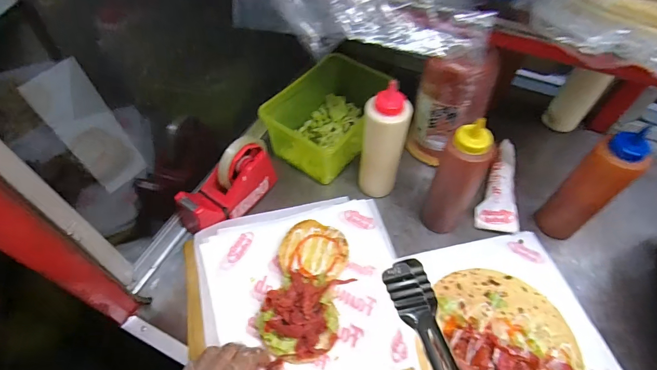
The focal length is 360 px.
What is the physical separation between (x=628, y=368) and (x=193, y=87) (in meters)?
0.84

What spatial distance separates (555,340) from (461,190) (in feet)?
0.73

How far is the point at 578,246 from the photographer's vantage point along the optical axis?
0.56 meters

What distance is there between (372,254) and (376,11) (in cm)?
33.0

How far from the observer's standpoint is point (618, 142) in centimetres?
43.2

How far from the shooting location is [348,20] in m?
0.41

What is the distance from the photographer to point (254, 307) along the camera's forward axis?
1.639ft

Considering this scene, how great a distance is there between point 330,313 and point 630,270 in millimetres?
456

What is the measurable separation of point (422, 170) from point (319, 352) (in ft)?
1.14

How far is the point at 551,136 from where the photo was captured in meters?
0.69

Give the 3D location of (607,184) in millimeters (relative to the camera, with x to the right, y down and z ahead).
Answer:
(359, 0, 465)

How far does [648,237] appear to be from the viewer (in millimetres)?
586

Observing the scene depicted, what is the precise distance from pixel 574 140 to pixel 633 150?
11.44 inches

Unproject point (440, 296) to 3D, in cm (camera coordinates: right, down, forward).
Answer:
(15.5, 15.4, 50.1)

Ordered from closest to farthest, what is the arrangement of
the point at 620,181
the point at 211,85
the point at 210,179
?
the point at 620,181, the point at 210,179, the point at 211,85

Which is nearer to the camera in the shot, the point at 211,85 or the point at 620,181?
the point at 620,181

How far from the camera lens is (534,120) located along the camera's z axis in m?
0.70

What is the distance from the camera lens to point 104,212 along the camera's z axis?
556 millimetres

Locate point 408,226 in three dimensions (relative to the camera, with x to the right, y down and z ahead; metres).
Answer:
(0.128, 0.067, 0.583)

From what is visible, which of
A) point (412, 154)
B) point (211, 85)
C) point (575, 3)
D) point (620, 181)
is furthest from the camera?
point (211, 85)

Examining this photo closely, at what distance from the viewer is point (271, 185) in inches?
23.71

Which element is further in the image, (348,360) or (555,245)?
(555,245)

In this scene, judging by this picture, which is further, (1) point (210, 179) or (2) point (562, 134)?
(2) point (562, 134)
